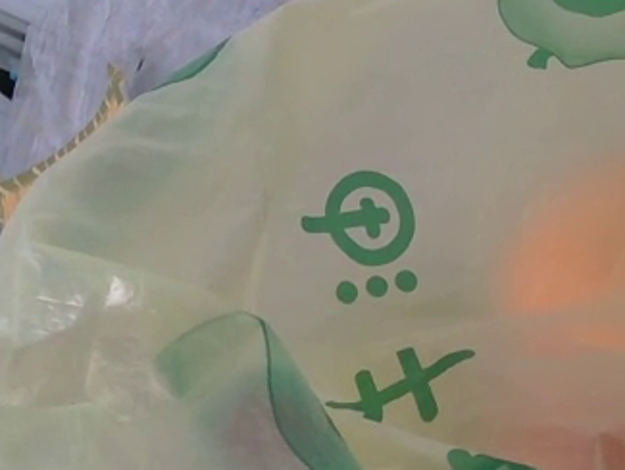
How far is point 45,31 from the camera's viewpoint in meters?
0.748

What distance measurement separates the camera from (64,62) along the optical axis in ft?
2.262

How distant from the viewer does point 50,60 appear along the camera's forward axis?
2.348 feet

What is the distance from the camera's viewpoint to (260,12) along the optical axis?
0.466 metres

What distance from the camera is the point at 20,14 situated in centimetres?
80.7

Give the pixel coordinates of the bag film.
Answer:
(333, 430)
